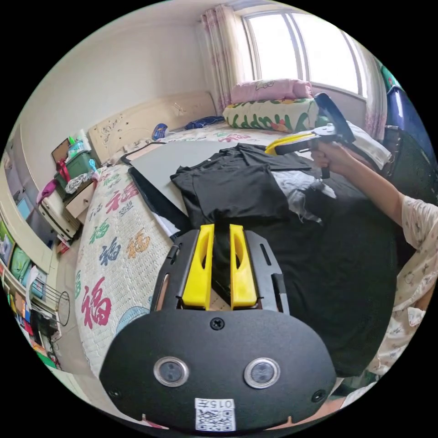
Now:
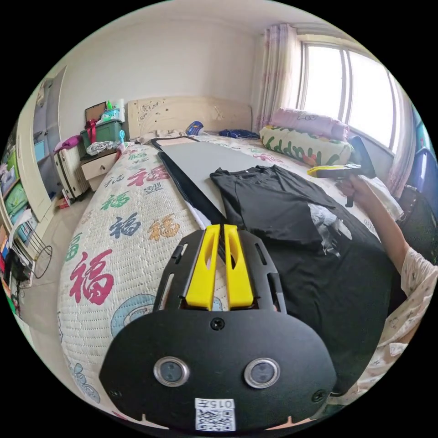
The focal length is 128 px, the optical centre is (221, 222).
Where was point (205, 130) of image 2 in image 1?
[171, 129]
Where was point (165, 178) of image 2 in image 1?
[135, 194]
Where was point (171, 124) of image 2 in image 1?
[136, 135]
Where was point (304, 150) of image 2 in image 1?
[271, 118]
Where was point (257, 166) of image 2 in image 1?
[220, 151]
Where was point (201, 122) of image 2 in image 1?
[164, 123]
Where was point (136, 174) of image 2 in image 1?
[112, 198]
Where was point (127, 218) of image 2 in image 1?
[110, 245]
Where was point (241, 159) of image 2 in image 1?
[206, 148]
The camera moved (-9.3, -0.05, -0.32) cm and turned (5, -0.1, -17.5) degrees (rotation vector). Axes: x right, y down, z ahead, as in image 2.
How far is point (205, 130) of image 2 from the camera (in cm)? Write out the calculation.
Same point in image 1: (171, 129)
Lens distortion: too large to triangulate
Depth ≈ 202.4 cm
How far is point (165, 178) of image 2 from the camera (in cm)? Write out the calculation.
Same point in image 1: (135, 194)
Lens distortion: too large to triangulate
Depth ≈ 51.7 cm
